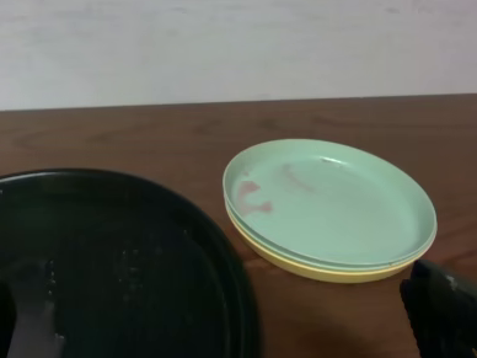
**How far forward must the end effector still travel before its fingertips draw even with the pale mint plate @ (322, 201)?
Options: 12.3 cm | 26.0 cm**
26.0 cm

**Align with the black tray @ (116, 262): left or right?
Options: right | left**
left

**How much more must the gripper move forward for its fingers to be level with the black tray?
Options: 5.0 cm | 19.2 cm | 9.8 cm | 37.7 cm**
19.2 cm

**So is the pale mint plate @ (322, 201) left of the fingers, or right of them?
Options: left | right**
right

